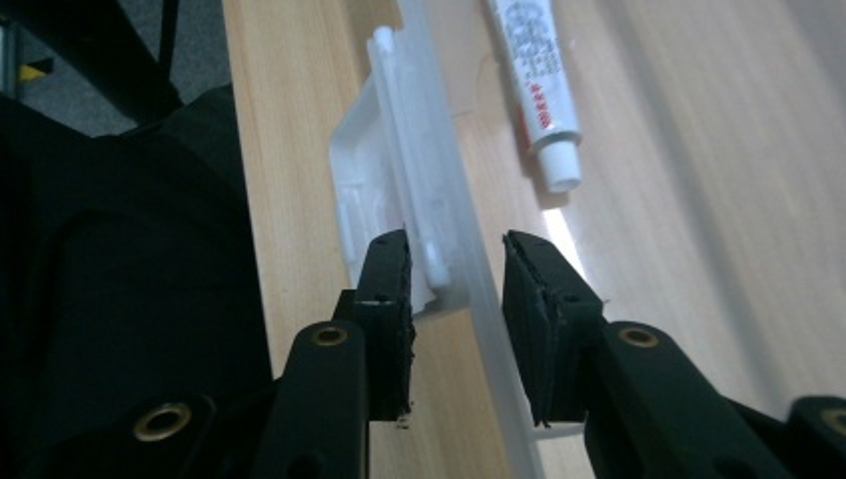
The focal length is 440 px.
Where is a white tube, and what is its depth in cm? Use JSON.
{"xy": [547, 84], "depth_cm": 17.3}
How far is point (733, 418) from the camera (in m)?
0.052
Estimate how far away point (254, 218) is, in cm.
19.7
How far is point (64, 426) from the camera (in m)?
0.177
